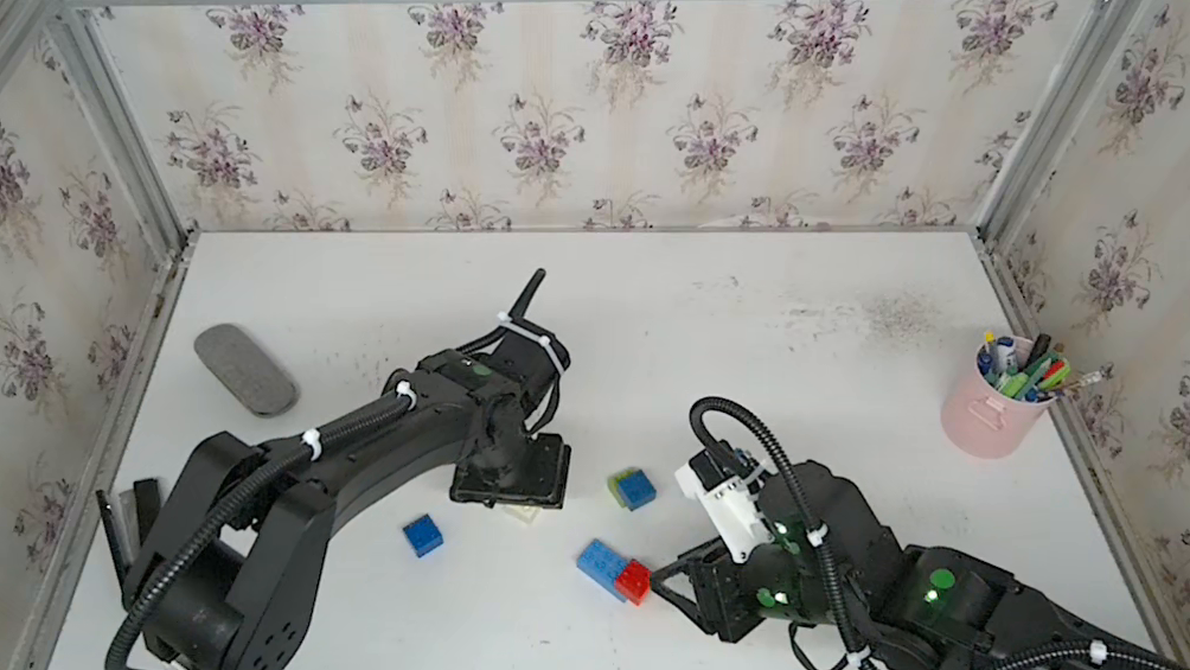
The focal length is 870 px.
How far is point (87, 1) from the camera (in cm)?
95.0
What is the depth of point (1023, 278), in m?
1.219
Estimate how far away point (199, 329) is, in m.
1.093
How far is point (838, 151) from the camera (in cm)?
117.6
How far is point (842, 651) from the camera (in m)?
0.852
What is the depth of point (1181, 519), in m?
0.927
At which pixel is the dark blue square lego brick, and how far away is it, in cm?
(637, 486), 93.1 cm
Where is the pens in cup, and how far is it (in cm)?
(1012, 364), 96.4 cm
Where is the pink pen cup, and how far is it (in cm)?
(980, 422), 94.7 cm
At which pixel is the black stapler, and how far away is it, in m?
(132, 516), 0.914 m
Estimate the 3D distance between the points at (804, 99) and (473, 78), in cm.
42.5
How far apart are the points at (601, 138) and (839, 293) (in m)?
0.380
